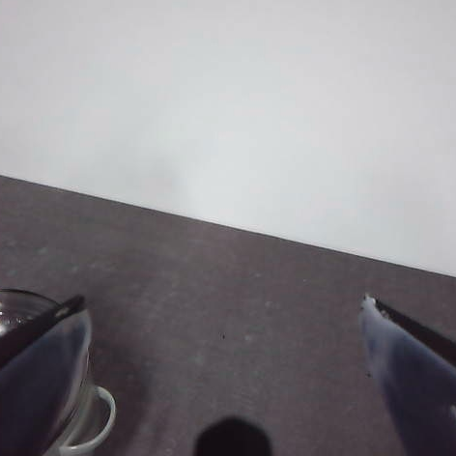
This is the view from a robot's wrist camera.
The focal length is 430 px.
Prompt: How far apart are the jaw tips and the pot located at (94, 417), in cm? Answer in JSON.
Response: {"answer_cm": 38.9}

